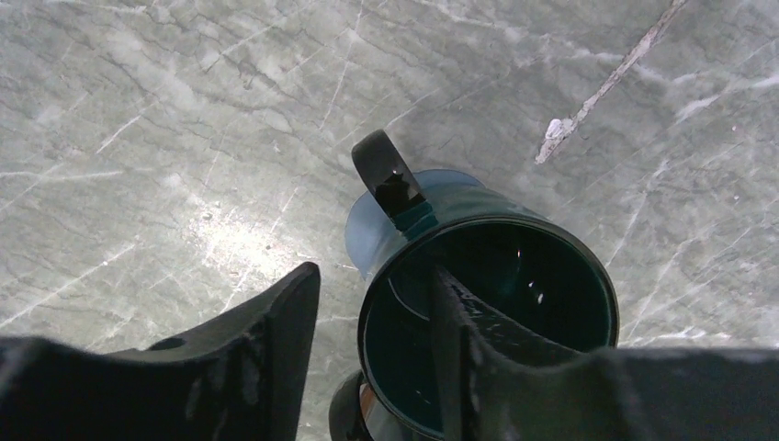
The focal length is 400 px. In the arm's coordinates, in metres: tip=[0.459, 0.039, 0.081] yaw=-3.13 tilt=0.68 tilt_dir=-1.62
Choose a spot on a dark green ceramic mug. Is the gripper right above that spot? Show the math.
Dark green ceramic mug: pixel (428, 220)
Spot straight below the gripper: (371, 230)
Error right in the image ≈ 0.019 m
Error up in the image ≈ 0.022 m
Image right, in the arm's axes = (cos(yaw), sin(yaw)) = (cos(-3.13), sin(-3.13)) = (-1.000, -0.012)
Image up, in the arm's axes = (-sin(yaw), cos(yaw)) = (0.012, -1.000)
Move = error right × image right + error up × image up = 0.019 × (-1.000, -0.012) + 0.022 × (0.012, -1.000) = (-0.019, -0.022) m
Goal = tip + move = (0.459, 0.039) + (-0.019, -0.022) = (0.440, 0.017) m
Length of the move = √((-0.019)² + (-0.022)²) = 0.029 m
Lined up (within 0.02 m)? 0.029 ≥ 0.02, so no
